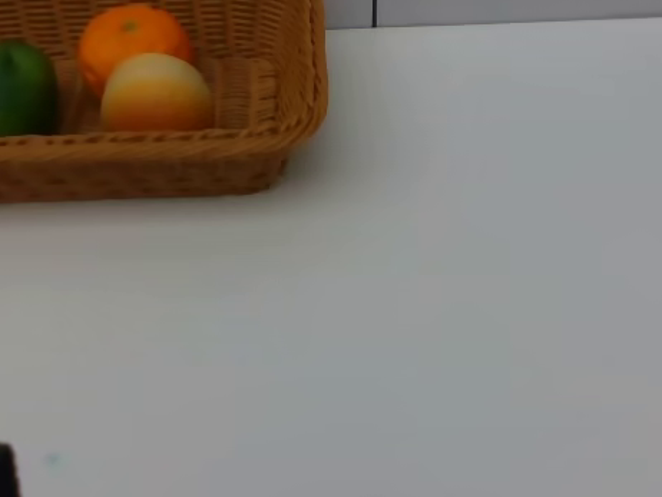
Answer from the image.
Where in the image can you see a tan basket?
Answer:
(x=99, y=166)
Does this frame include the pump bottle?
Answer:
No
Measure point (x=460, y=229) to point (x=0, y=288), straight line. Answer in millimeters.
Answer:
About 276 mm
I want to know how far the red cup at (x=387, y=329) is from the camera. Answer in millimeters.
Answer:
Can't see any red cup
